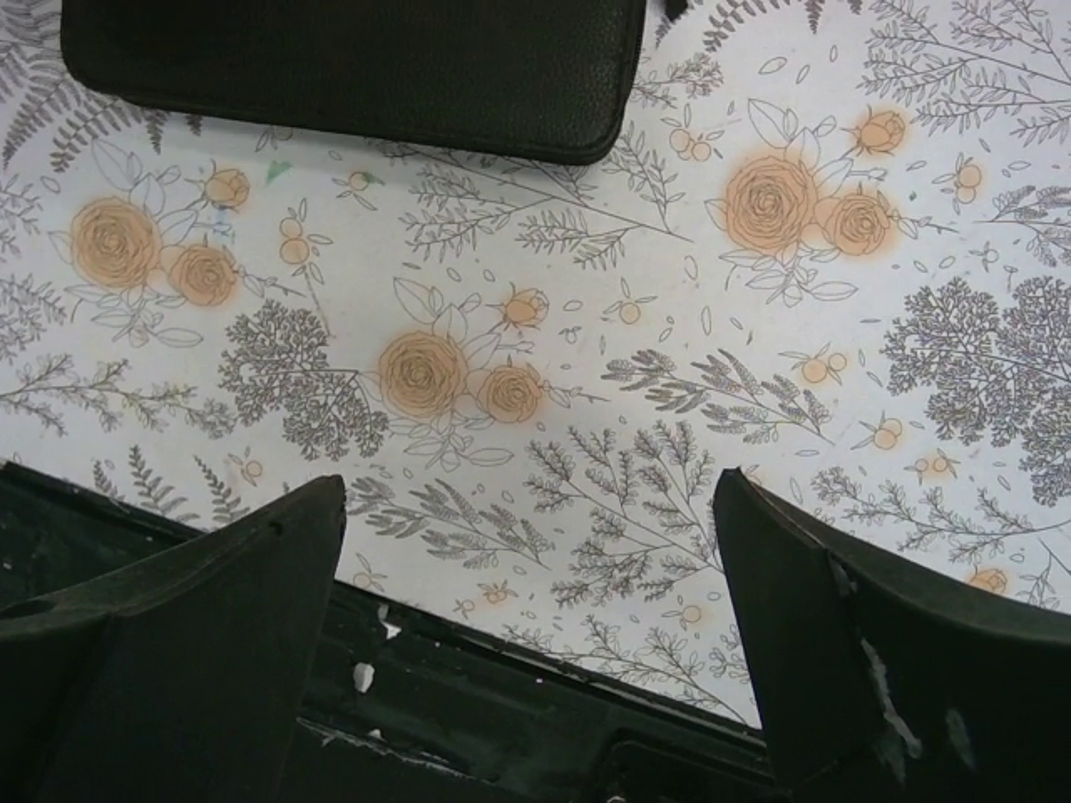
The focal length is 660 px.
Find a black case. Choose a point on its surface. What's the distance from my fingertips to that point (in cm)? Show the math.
Where the fingertips would meet: pixel (530, 493), depth ≈ 14.9 cm
Black case: pixel (526, 79), depth ≈ 25.4 cm
Forward = object depth - fingertip depth = 25.4 - 14.9 = 10.5 cm
Right of the fingertips ≈ -0.2 cm
Down from the fingertips ≈ -14.7 cm
Distance = √(forward² + right² + down²) = √(10.5² + (-0.2)² + (-14.7)²) = 18.1 cm
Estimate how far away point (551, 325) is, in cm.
29.5
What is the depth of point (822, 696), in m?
0.094
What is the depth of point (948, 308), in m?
0.295
